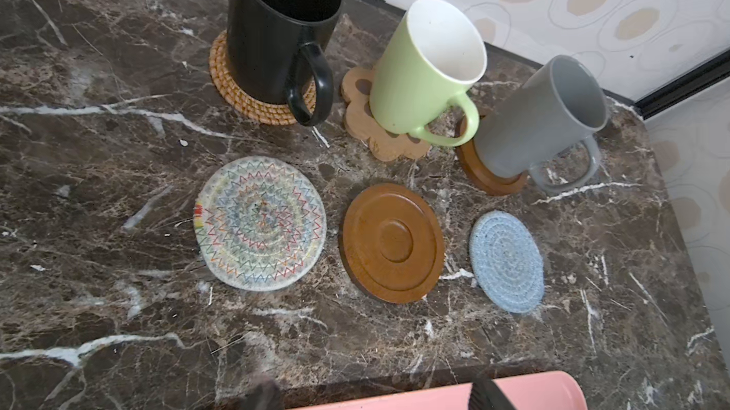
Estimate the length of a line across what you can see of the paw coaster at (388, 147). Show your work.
Physical size ≈ 10.1 cm
Edge pixels: (343, 78), (403, 157)
Size in the image = √((403 − 343)² + (157 − 78)²) = 99 px
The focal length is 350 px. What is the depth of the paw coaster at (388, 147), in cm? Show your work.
Distance from the camera = focal length × physical size / size in the image = 350 × 10.1 / 99 = 35.7 cm
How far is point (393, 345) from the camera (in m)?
0.307
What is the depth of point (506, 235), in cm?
39.9
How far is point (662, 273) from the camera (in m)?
0.522
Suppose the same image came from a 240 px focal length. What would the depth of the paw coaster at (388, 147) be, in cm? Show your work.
Distance from the camera = focal length × physical size / size in the image = 240 × 10.1 / 99 = 24.5 cm
